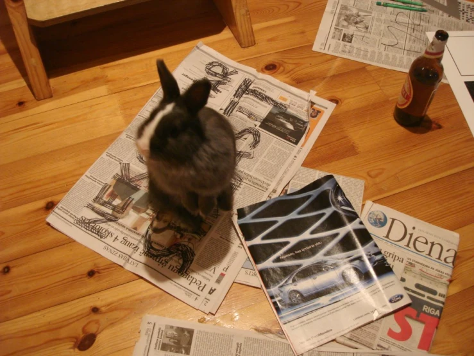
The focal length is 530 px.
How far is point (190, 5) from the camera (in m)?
1.21
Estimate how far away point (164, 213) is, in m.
0.94
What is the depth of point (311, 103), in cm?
105.8
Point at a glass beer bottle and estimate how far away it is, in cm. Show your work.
Pixel: (421, 82)
Endpoints: (403, 124), (443, 31)
Span in the image = √((443 − 403)² + (124 − 31)²) = 101 px
Physical span ≈ 18.0 cm
Distance from the camera = focal length × physical span ÷ span in the image = 530 × 18.0 ÷ 101 = 94.5 cm
